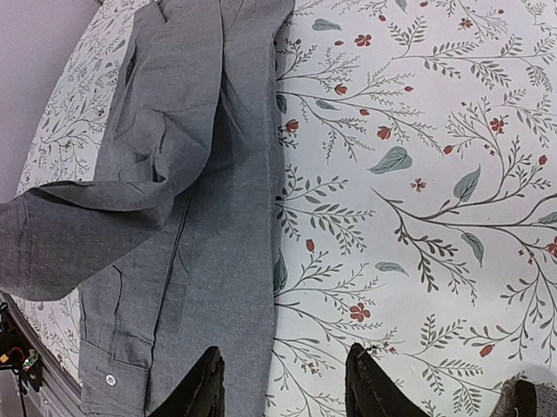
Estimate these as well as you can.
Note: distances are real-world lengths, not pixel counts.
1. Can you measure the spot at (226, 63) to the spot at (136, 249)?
Roughly 204 mm in a straight line.
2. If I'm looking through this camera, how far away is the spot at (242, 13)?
I'd estimate 274 mm.
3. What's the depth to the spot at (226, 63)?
Maybe 261 mm.
